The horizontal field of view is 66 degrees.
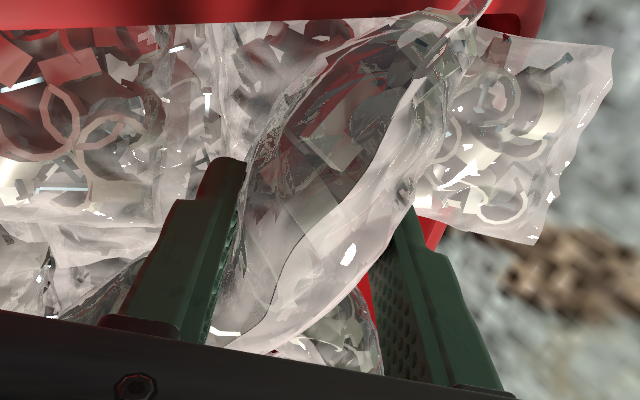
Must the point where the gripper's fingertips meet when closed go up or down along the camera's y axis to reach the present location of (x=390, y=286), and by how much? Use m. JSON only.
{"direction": "down", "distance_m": 0.020}

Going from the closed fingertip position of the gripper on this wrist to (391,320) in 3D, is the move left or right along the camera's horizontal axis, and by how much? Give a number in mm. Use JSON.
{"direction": "right", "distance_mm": 20}

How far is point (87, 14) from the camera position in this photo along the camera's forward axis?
9.7 centimetres

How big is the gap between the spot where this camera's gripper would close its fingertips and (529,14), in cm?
13.4

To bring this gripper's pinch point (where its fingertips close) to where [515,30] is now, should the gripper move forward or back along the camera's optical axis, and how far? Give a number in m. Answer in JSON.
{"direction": "forward", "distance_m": 0.062}

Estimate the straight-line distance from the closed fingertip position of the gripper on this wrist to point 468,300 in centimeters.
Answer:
21.4

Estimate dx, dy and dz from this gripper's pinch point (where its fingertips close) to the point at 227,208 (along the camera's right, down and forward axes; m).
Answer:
(-0.019, 0.001, -0.033)

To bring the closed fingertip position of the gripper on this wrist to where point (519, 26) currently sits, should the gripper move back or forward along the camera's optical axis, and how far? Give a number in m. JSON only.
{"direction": "forward", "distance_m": 0.059}

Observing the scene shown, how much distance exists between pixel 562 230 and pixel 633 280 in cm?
4.0

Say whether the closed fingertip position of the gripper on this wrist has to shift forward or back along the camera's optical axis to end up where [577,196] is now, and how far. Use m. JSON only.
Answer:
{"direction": "forward", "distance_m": 0.099}

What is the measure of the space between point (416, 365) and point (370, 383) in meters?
0.033

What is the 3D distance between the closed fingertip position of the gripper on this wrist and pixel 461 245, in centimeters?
19.4

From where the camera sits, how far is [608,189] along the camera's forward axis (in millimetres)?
239

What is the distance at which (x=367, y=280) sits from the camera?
1.104ft

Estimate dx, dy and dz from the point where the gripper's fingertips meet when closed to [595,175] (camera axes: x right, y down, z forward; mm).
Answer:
(139, -13, 89)

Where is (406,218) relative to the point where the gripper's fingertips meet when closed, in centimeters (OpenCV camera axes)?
(2.8, 0.4, -1.5)

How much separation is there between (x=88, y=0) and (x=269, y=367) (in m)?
0.078

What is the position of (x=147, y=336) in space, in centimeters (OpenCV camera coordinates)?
(-2.2, 1.7, 6.3)

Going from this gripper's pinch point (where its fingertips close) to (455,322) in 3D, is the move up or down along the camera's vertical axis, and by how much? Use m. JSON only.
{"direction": "down", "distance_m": 0.024}

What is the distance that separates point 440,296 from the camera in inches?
4.29
